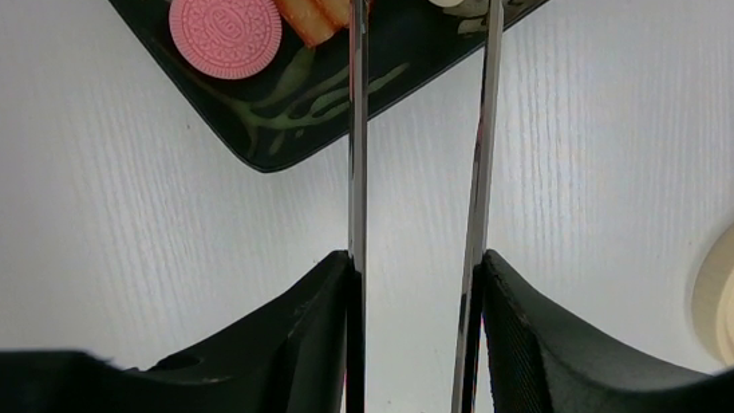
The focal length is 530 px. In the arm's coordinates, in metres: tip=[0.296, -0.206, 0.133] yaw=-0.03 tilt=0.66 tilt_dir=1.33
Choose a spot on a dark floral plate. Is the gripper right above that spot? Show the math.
Dark floral plate: at (275, 121)
Spot straight below the gripper: (379, 181)
Gap right in the picture ≈ -0.046 m
Gap up in the picture ≈ 0.034 m
Picture right, in the arm's axes = (cos(yaw), sin(yaw)) = (cos(-0.03), sin(-0.03)) = (1.000, -0.030)
Picture up, in the arm's axes = (-sin(yaw), cos(yaw)) = (0.030, 1.000)
Move = gap right × picture right + gap up × picture up = -0.046 × (1.000, -0.030) + 0.034 × (0.030, 1.000) = (-0.045, 0.035) m
Goal = tip + move = (0.296, -0.206) + (-0.045, 0.035) = (0.251, -0.171) m
Length of the move = √((-0.045)² + 0.035²) = 0.057 m
Lined up (within 0.02 m)? 0.057 ≥ 0.02, so no
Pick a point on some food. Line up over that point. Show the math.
Food: at (224, 23)
Spot straight below the gripper: (379, 181)
Gap right in the picture ≈ -0.063 m
Gap up in the picture ≈ 0.074 m
Picture right, in the arm's axes = (cos(yaw), sin(yaw)) = (cos(-0.03), sin(-0.03)) = (1.000, -0.030)
Picture up, in the arm's axes = (-sin(yaw), cos(yaw)) = (0.030, 1.000)
Move = gap right × picture right + gap up × picture up = -0.063 × (1.000, -0.030) + 0.074 × (0.030, 1.000) = (-0.061, 0.076) m
Goal = tip + move = (0.296, -0.206) + (-0.061, 0.076) = (0.235, -0.130) m
Length of the move = √((-0.061)² + 0.076²) = 0.097 m
Lined up before the move (within 0.02 m)? 0.097 ≥ 0.02, so no
